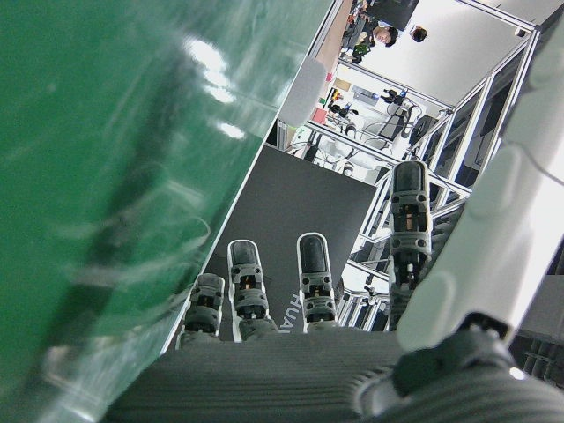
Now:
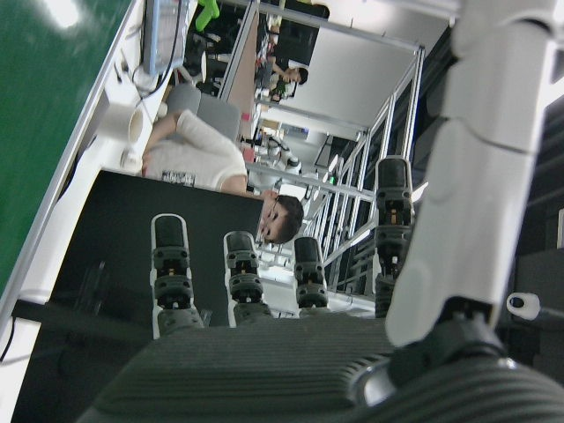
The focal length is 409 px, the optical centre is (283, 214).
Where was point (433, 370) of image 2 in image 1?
on the gripper
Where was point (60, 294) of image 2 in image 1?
hidden
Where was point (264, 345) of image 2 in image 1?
on the gripper
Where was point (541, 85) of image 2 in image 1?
out of view
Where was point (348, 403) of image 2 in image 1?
on the gripper
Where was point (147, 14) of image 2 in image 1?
out of view
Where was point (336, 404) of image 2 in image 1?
on the gripper
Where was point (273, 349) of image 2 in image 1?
on the gripper
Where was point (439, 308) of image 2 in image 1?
on the gripper
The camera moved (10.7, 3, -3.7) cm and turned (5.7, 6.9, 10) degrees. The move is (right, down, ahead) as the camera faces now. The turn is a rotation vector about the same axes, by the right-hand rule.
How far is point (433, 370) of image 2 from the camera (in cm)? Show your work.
Match in image 1: it moves with the camera, so can't triangulate
Estimated depth ≈ 6.8 cm
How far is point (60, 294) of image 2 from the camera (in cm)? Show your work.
Match in image 1: hidden, so can't triangulate
Estimated depth ≈ 69.1 cm
